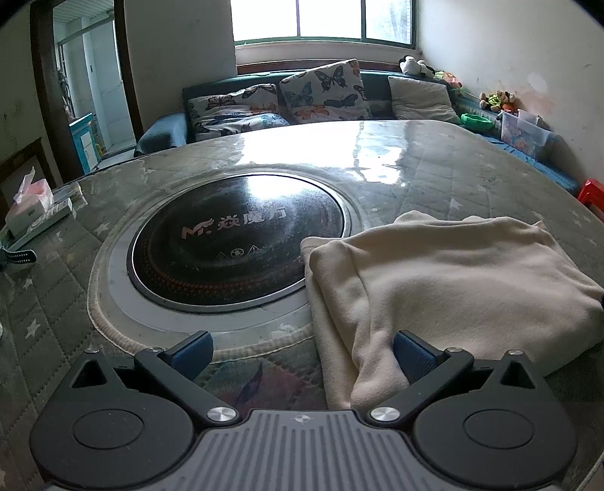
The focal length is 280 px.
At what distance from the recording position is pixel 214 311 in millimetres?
198

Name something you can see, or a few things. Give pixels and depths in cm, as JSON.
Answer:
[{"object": "round hob", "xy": [234, 242], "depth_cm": 25.8}, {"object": "cream garment", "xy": [453, 287], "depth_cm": 16.8}]

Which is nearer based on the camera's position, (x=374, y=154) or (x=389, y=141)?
(x=374, y=154)

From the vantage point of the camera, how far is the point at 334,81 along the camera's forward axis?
164.0 cm

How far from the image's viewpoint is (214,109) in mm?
1529

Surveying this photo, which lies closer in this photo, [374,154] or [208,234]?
[208,234]

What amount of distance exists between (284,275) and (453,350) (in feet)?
0.497

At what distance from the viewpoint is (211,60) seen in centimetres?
149.8

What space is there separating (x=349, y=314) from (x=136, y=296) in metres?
0.178

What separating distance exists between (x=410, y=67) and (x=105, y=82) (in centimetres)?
380.5

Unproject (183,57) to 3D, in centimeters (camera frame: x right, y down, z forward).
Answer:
(-83.8, -144.8, 141.2)

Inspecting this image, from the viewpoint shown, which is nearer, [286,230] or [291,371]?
[291,371]

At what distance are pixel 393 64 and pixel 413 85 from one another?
0.613 meters

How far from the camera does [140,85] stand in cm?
142.6

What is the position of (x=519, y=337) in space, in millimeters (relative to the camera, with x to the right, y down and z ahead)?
(133, 44, 132)

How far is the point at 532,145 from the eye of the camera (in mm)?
1318

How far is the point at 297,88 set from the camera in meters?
1.633

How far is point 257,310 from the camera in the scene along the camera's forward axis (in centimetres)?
19.7
